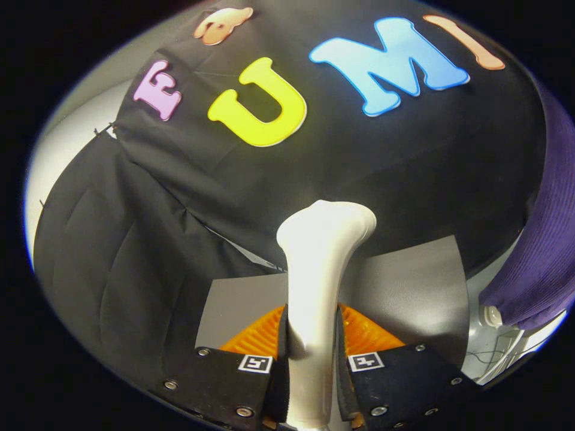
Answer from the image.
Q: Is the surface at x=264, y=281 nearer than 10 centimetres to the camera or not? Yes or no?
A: no
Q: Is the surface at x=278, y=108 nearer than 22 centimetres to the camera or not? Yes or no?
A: no
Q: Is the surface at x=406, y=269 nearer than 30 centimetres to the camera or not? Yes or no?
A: yes
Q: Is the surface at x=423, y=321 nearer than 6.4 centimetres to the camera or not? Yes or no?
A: no
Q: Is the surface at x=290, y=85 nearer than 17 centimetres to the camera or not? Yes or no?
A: no
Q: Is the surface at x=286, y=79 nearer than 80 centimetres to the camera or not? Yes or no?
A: yes
